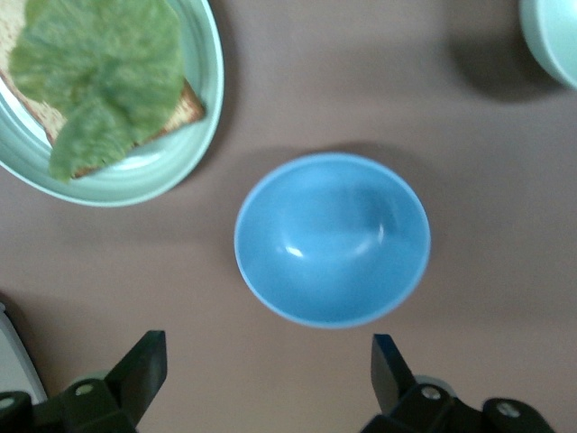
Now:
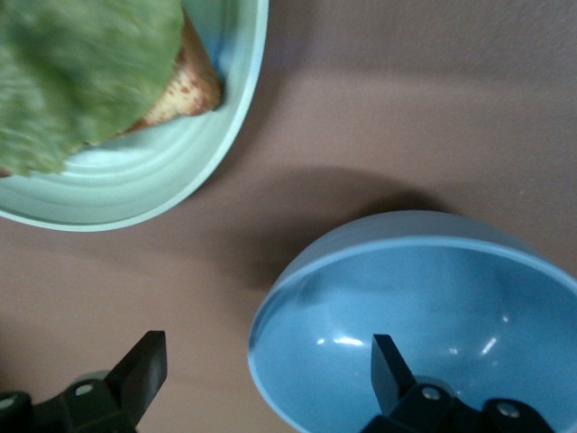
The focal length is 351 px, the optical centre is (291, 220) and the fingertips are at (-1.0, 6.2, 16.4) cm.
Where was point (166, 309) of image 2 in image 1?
[179, 270]
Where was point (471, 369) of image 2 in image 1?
[362, 263]
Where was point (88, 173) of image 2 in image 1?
[125, 172]
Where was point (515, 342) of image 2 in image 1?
[385, 242]
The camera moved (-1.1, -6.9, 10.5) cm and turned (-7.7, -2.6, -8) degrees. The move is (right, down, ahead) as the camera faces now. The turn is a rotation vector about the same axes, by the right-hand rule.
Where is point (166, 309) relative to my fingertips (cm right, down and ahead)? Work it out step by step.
In image 1: (179, 270)
Lens distortion: small
Without the rotation = (179, 270) rotated by (7.7, 2.6, 8) degrees = (195, 208)
Disparity in y = 208 - 309 = -101 px
Pixels from centre = 208 - 220 = -12 px
Depth = (focal length · move down - pixels from centre · move ahead) / disparity = (351 · (-6.9) - (-12) · 10.5) / (-101) = (-2421.9 - (-126)) / (-101) = -2295.9 / (-101) = 22.7 cm
Right of the camera = (x - centre x) · depth / focal length = (166 - 291) · 22.7 / 351 = -8.1 cm
Down from the camera = (y - centre y) · depth / focal length = (309 - 220) · 22.7 / 351 = 5.8 cm
Offset = (right, down, depth) - fingertips = (-8.1, 5.8, 22.7) - (-1.0, 6.2, 16.4) = (-7.1, -0.4, 6.3) cm
Between the fingers? no
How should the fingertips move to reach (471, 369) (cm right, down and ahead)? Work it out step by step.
In image 1: (362, 263)
Lens distortion: small
Without the rotation = (362, 263) rotated by (7.7, 2.6, 8) degrees = (375, 227)
Disparity in y = 227 - 369 = -142 px
Pixels from centre = 227 - 220 = 7 px
Depth = (focal length · move down - pixels from centre · move ahead) / disparity = (351 · (-6.9) - 7 · 10.5) / (-142) = (-2421.9 - 73.5) / (-142) = -2495.4 / (-142) = 17.6 cm
Right of the camera = (x - centre x) · depth / focal length = (471 - 291) · 17.6 / 351 = 9.0 cm
Down from the camera = (y - centre y) · depth / focal length = (369 - 220) · 17.6 / 351 = 7.5 cm
Offset = (right, down, depth) - fingertips = (9.0, 7.5, 17.6) - (-1.0, 6.2, 16.4) = (10.0, 1.3, 1.2) cm
Between the fingers? no
